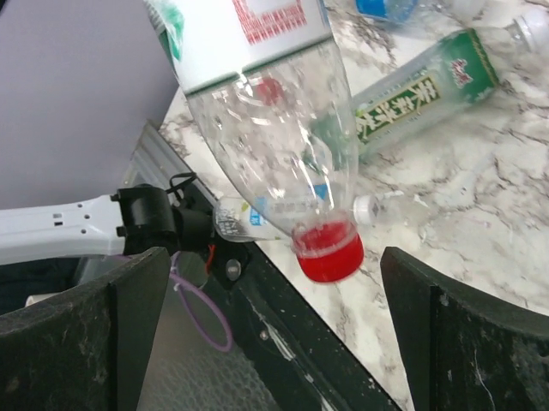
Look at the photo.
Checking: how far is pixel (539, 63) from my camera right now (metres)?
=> 0.309 metres.
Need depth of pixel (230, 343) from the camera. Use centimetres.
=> 52.7 centimetres.
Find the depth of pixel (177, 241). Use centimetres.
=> 49.1 centimetres.
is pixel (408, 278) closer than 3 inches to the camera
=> No.
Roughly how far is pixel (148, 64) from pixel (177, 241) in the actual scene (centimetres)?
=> 36.5 centimetres.
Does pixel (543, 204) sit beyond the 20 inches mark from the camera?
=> No.
